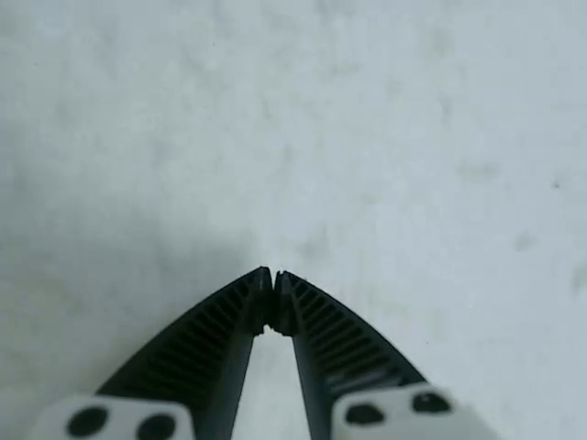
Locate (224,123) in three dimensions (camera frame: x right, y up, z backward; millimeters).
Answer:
(-32, 38, -162)

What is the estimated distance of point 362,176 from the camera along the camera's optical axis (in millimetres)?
178

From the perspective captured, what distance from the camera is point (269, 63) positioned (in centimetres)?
16.7

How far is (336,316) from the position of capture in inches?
4.13

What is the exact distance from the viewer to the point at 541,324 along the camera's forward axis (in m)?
0.209

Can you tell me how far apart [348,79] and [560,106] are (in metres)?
0.115

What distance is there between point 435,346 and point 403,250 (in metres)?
0.047

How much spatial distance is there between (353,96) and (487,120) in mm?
69

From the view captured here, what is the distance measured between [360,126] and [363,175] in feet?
0.070

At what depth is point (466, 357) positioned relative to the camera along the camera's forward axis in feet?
0.638

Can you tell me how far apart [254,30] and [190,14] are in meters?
0.025

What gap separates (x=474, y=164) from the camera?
0.641 ft

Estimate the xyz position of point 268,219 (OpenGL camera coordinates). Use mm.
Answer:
(-15, 0, -166)

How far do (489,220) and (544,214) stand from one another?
3.4cm

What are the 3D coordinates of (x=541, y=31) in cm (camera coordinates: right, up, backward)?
(11.7, 9.4, -20.5)

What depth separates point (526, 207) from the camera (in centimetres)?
20.5

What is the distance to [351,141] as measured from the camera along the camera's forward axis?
17.7cm

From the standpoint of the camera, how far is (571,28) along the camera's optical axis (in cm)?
21.1
